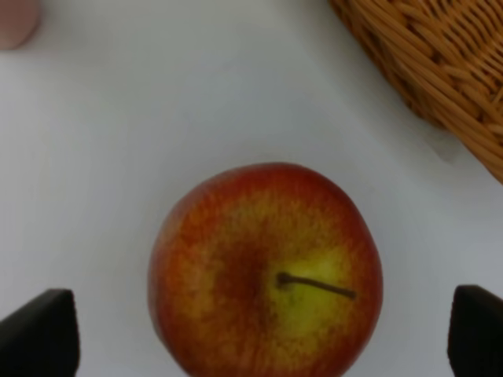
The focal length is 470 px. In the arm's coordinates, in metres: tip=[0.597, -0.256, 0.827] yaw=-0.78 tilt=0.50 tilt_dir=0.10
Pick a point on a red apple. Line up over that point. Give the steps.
Red apple: pixel (262, 275)
Where the gripper would land: (247, 297)
Gap right in the picture ≈ 0.006 m
Gap up in the picture ≈ 0.005 m
Picture right, in the arm's axes = (cos(yaw), sin(yaw)) = (cos(-0.78), sin(-0.78)) = (0.711, -0.703)
Picture up, in the arm's axes = (-sin(yaw), cos(yaw)) = (0.703, 0.711)
Move = gap right · picture right + gap up · picture up = 0.006 · (0.711, -0.703) + 0.005 · (0.703, 0.711) = (0.008, -0.001) m
Goal = tip + move = (0.597, -0.256) + (0.008, -0.001) = (0.605, -0.257) m
Length of the move = √(0.008² + (-0.001)²) = 0.008 m
Lined up before moving (within 0.02 m)? 0.008 < 0.02, so yes
